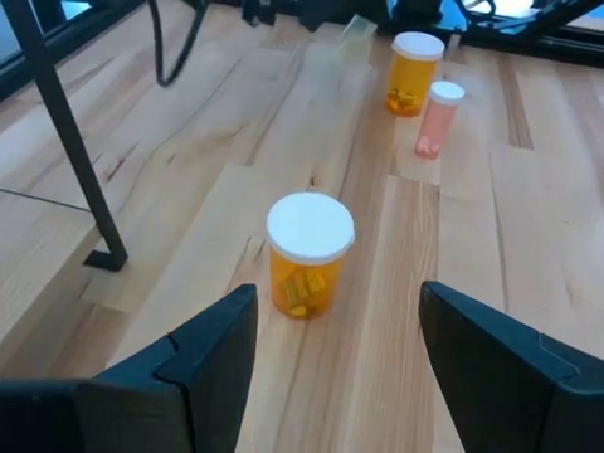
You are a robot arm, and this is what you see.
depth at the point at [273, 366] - 22 centimeters.
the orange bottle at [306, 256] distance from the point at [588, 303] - 20 centimeters.
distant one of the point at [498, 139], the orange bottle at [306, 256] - The point at [498, 139].
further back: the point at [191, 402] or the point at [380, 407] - The point at [380, 407].
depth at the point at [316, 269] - 21 centimeters.
